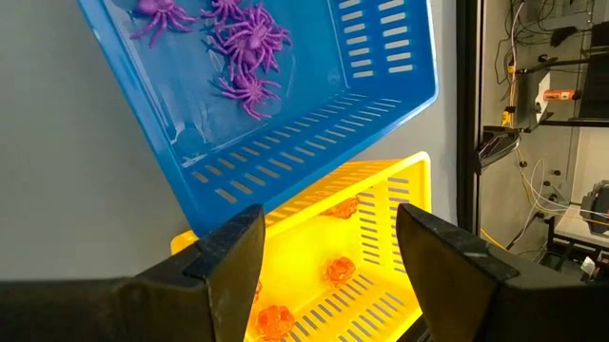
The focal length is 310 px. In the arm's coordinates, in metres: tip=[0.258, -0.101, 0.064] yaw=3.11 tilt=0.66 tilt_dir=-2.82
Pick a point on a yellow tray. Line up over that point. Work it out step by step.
Yellow tray: at (332, 256)
Going straight down, the gripper lands at: (299, 209)
Error right in the image ≈ 0.070 m
Error up in the image ≈ -0.060 m
Image right, in the arm's axes = (cos(yaw), sin(yaw)) = (cos(3.11), sin(3.11)) = (-1.000, 0.032)
Image up, in the arm's axes = (-sin(yaw), cos(yaw)) = (-0.032, -1.000)
Move = error right * image right + error up * image up = 0.070 * (-1.000, 0.032) + (-0.060) * (-0.032, -1.000) = (-0.068, 0.062) m
Target = tip + move = (0.258, -0.101) + (-0.068, 0.062) = (0.190, -0.039) m
Length of the move = sqrt((-0.068)^2 + 0.062^2) = 0.092 m
Lined up already (within 0.02 m)? 0.092 >= 0.02, so no
